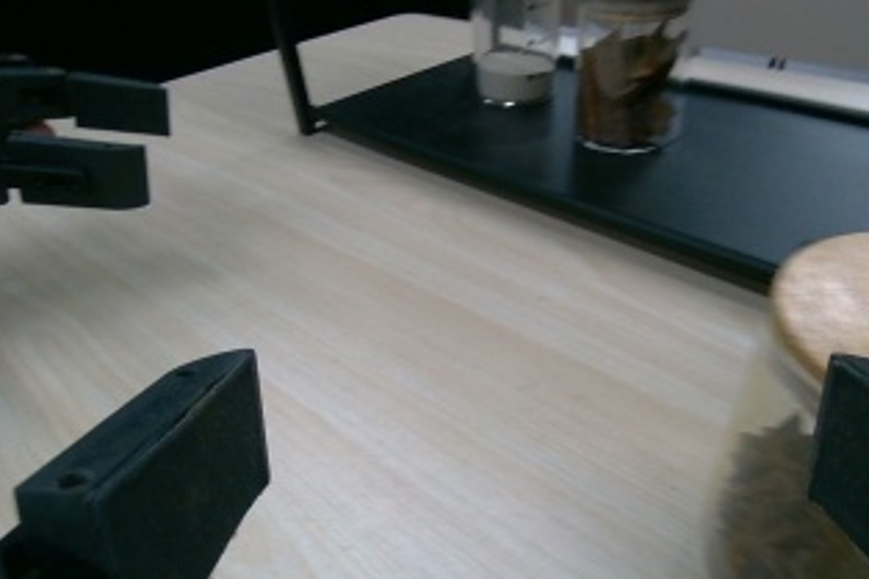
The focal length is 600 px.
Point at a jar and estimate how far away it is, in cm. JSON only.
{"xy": [632, 37], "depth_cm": 31.4}
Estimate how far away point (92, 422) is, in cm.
22.1
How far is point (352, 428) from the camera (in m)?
0.213
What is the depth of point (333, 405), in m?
0.222
